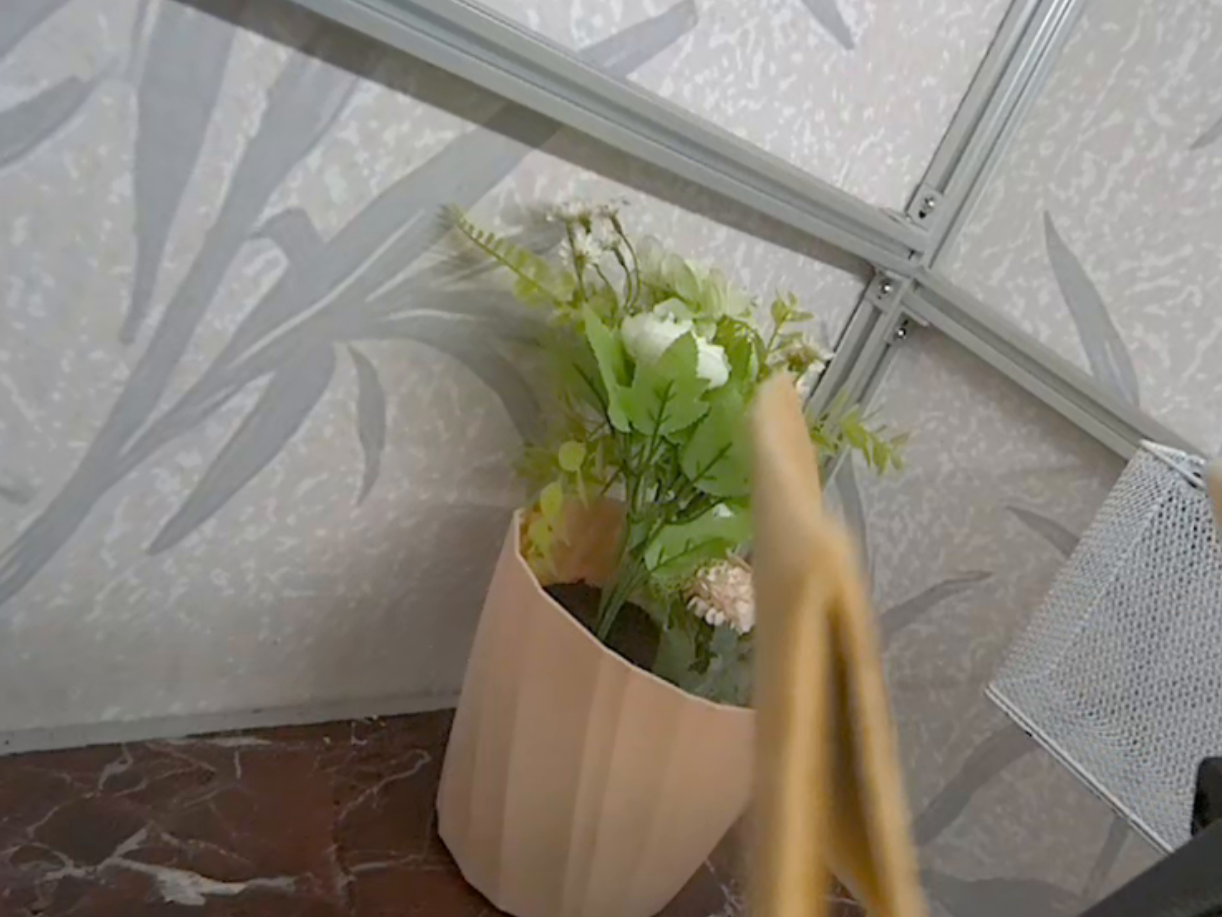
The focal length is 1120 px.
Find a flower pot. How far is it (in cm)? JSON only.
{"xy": [591, 768], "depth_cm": 57.3}
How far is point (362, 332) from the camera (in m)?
0.611
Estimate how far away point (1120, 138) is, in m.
0.785
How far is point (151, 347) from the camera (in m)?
0.538
